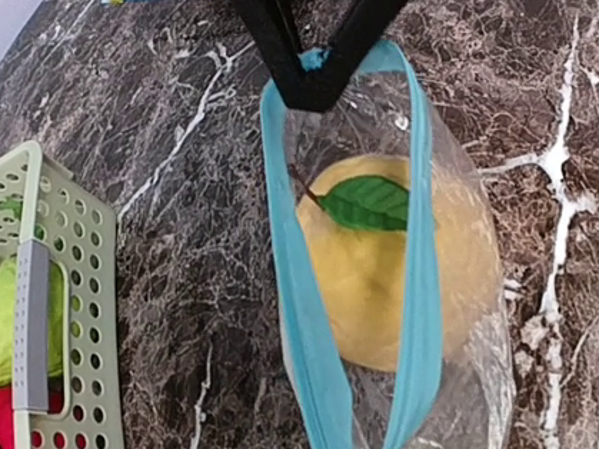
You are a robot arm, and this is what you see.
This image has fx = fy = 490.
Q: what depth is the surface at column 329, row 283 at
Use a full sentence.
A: The surface at column 329, row 283 has a depth from the camera of 0.151 m.
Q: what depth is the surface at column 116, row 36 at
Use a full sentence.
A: The surface at column 116, row 36 has a depth from the camera of 0.398 m.
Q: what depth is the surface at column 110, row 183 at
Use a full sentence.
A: The surface at column 110, row 183 has a depth from the camera of 0.324 m.
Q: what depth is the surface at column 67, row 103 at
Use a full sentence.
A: The surface at column 67, row 103 has a depth from the camera of 0.388 m.
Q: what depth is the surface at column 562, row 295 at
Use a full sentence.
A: The surface at column 562, row 295 has a depth from the camera of 0.190 m.
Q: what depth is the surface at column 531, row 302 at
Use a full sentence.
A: The surface at column 531, row 302 has a depth from the camera of 0.195 m.
